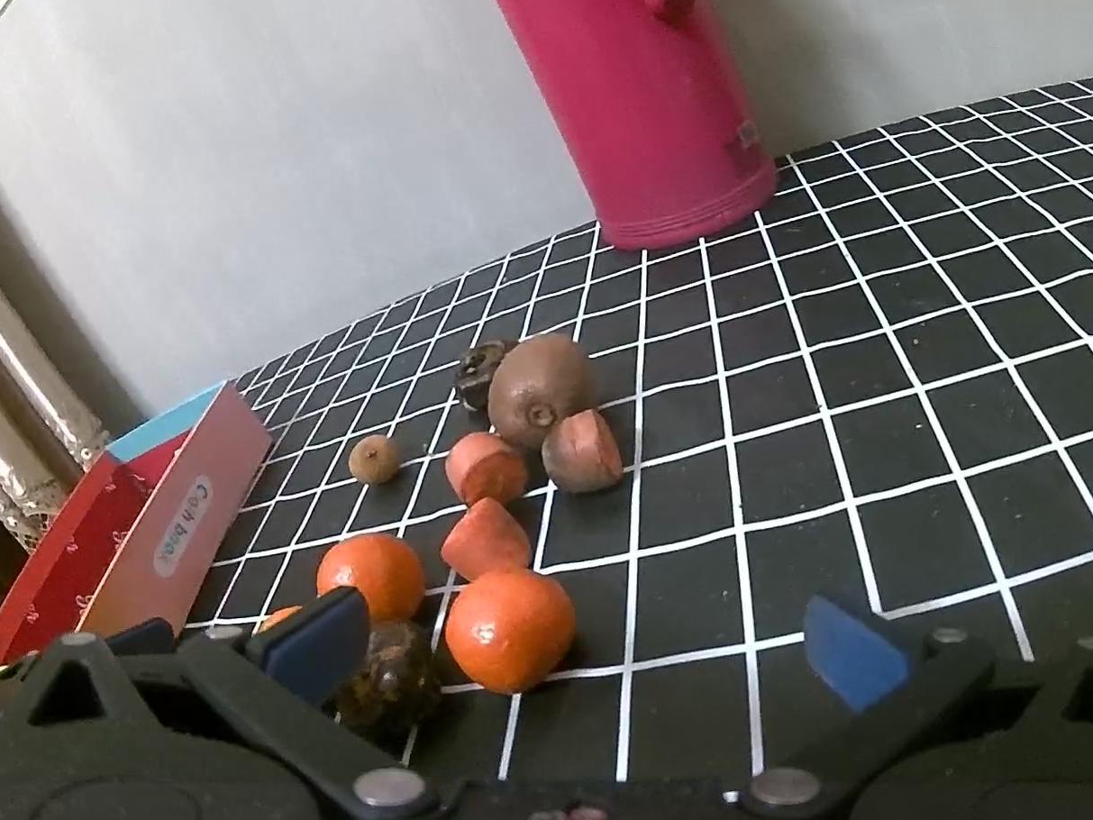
breadth of the orange at pixel (x=512, y=623) = 38 millimeters.
larger camera distance the orange at pixel (x=512, y=623) or the box = The box.
far object the kiwi at pixel (x=541, y=383) vs the small brown round fruit at pixel (x=377, y=456) = The small brown round fruit.
